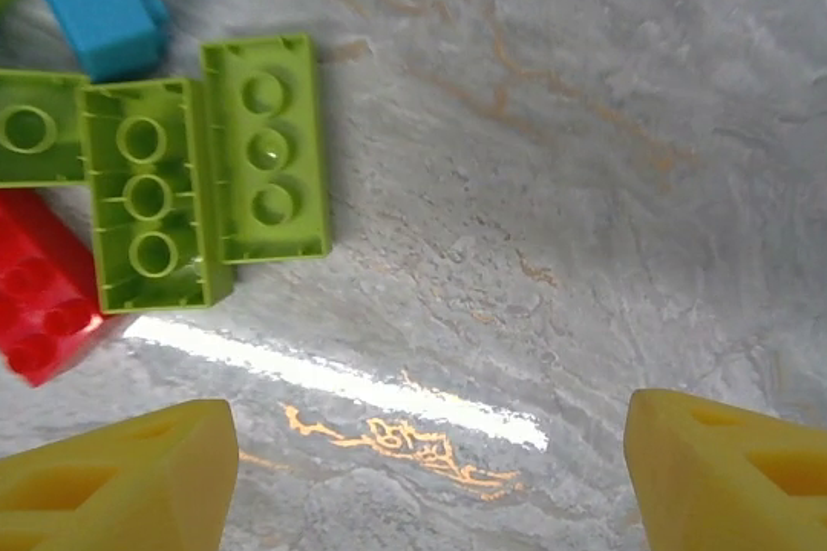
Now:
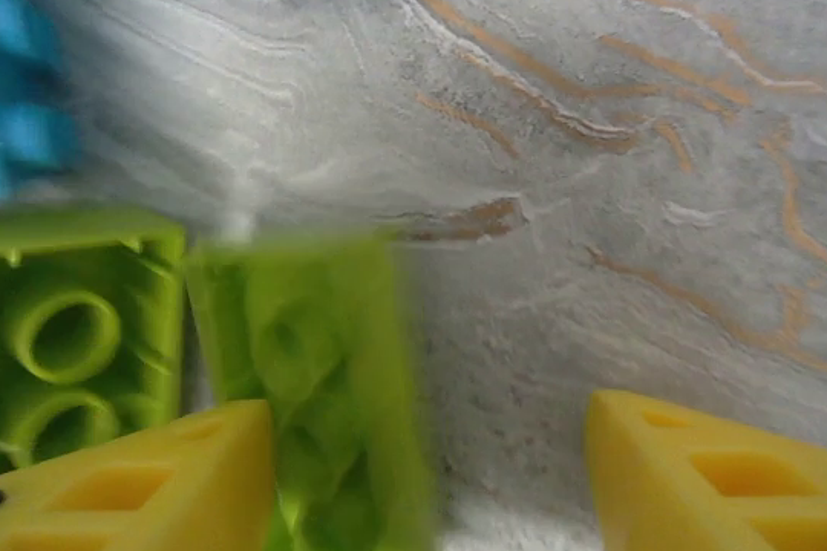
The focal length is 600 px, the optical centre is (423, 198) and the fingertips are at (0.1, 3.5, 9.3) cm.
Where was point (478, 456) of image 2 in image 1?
[344, 184]
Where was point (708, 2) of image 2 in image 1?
out of view
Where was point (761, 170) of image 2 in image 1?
[483, 25]
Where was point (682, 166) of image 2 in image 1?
[446, 23]
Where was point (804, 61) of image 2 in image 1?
out of view
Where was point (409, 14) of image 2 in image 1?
out of view
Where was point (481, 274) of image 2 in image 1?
[347, 81]
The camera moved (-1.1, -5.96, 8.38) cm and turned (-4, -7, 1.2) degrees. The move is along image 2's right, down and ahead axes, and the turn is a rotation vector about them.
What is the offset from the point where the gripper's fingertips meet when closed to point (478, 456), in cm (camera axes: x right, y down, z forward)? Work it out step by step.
Match in image 1: (344, 184)
Lens distortion: small
Without the rotation = (344, 184) rotated by (4, 7, -1.2) degrees = (417, 143)
Shift in y = 143 - 456 = -313 px
Pixels from centre = 143 - 198 = -55 px
Depth = (focal length · move down - pixels from centre · move ahead) / shift = (600 · (-5.96) - (-55) · 8.38) / (-313) = (-3576 - (-460.9)) / (-313) = -3115.1 / (-313) = 10.0 cm
Right of the camera = (x - centre x) · depth / focal length = (478 - 423) · 10.0 / 600 = 0.9 cm
Down from the camera = (y - centre y) · depth / focal length = (456 - 198) · 10.0 / 600 = 4.3 cm
Offset = (right, down, depth) - fingertips = (0.9, 4.3, 10.0) - (0.1, 3.5, 9.3) = (0.8, 0.8, 0.7) cm
Would the fingertips close on that exact spot? yes
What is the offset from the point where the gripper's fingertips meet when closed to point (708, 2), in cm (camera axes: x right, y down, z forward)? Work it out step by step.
Match in image 1: out of view, so can't triangulate
Estimated depth ≈ 8.3 cm
Right of the camera = (x - centre x) · depth / focal length = (708 - 423) · 8.3 / 600 = 3.9 cm
Down from the camera = (y - centre y) · depth / focal length = (2 - 198) · 8.3 / 600 = -2.7 cm
Offset = (right, down, depth) - fingertips = (3.9, -2.7, 8.3) - (0.1, 3.5, 9.3) = (3.8, -6.2, -1.0) cm
Would the fingertips close on that exact spot? no
